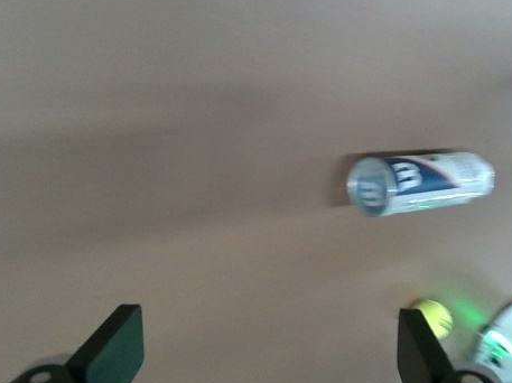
Please tell me the depth of the can at pixel column 396, row 185 as seen from the camera. In m, please.
~0.55 m

The can at pixel column 396, row 185 sits on which side of the fingers, left or right?
right

